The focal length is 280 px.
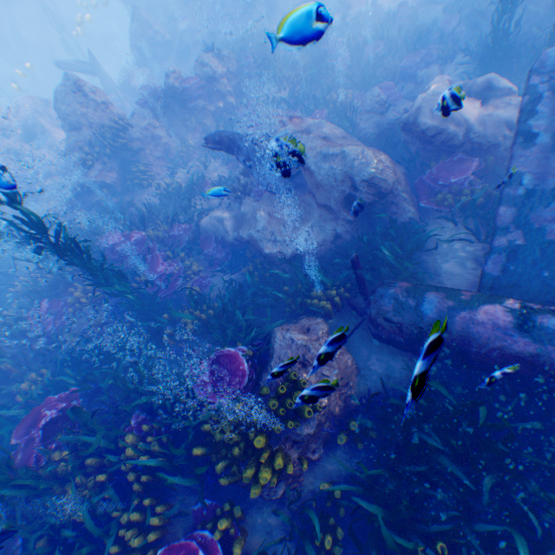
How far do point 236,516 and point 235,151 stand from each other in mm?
8909

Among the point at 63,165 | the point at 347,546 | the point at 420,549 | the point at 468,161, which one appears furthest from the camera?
the point at 63,165

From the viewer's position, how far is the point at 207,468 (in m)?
4.92

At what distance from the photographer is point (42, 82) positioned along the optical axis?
39.3 meters

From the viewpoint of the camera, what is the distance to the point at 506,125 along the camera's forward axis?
286 inches

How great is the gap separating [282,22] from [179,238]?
26.3 ft

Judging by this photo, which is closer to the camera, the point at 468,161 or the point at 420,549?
the point at 420,549

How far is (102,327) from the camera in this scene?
29.2 ft

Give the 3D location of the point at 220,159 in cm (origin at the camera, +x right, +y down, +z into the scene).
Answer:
(-256, -534, 1251)

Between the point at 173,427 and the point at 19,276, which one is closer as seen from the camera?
the point at 173,427

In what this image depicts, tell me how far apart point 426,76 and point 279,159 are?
11523 millimetres

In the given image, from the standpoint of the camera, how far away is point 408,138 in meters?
8.66

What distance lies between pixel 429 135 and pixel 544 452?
7.30m

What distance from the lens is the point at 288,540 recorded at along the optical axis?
14.6ft

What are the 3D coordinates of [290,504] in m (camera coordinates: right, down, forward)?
(0.21, 3.61, 4.41)

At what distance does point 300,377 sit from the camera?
4957mm

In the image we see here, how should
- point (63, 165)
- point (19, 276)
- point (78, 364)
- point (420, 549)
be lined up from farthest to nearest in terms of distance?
point (63, 165)
point (19, 276)
point (78, 364)
point (420, 549)

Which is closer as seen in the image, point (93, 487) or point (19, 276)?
point (93, 487)

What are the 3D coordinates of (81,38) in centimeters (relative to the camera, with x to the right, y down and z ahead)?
(-3015, -3667, 4259)

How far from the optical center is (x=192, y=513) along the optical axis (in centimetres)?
473

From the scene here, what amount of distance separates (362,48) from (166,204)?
12913 millimetres

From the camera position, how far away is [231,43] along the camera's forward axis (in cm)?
1792

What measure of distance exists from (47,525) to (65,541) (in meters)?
0.63
